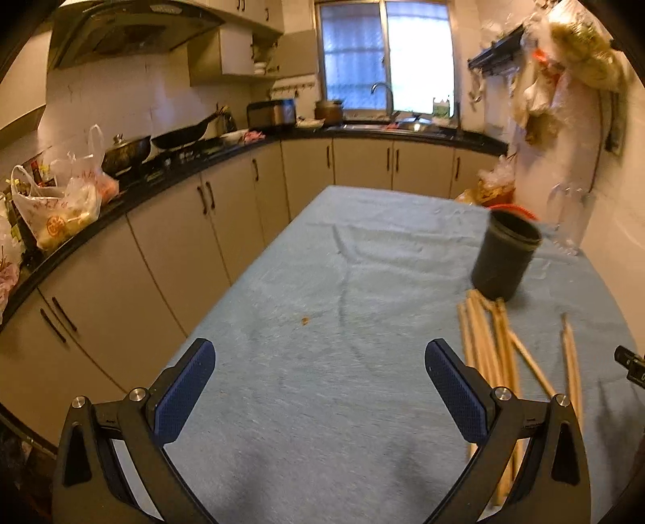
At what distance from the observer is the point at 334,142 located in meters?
1.370

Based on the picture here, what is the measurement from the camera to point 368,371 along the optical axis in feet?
0.706

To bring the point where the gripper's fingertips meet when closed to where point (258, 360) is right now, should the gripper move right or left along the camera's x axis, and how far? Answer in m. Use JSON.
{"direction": "left", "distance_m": 0.061}

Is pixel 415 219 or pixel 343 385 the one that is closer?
pixel 343 385

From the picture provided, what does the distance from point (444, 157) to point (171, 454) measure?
5.150ft

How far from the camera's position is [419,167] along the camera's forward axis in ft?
4.229

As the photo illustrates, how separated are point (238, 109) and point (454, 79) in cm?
176.8

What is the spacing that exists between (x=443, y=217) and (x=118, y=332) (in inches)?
39.78

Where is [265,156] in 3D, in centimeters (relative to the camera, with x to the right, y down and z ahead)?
(-32.9, -66.9, 134.3)

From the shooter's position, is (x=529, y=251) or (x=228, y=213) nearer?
(x=529, y=251)

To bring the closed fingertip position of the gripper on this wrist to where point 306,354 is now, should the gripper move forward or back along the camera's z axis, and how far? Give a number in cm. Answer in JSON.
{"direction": "forward", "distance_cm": 10.4}

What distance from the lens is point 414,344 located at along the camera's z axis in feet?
0.772

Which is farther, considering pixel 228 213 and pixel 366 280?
pixel 228 213

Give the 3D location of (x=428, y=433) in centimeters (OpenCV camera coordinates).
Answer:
(8.9, 13.6, 15.8)

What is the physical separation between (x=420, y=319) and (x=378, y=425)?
0.436 feet

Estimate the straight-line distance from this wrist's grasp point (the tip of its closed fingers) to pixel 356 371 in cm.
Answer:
11.1

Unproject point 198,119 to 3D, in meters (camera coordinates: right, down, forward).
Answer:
(-0.847, -1.030, 1.338)

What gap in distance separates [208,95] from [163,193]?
1.163m

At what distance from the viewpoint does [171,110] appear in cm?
109.4

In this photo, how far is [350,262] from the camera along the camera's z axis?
35.4cm

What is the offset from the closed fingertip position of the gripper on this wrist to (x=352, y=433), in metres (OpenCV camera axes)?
(0.025, 0.098, 0.036)

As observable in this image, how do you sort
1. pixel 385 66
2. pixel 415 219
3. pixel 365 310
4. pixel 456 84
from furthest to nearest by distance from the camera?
pixel 385 66, pixel 456 84, pixel 415 219, pixel 365 310

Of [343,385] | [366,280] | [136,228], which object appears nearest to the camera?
[343,385]

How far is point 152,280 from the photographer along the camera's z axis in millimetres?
758

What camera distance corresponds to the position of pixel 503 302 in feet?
0.867

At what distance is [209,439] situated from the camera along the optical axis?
158 millimetres

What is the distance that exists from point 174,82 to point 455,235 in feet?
5.663
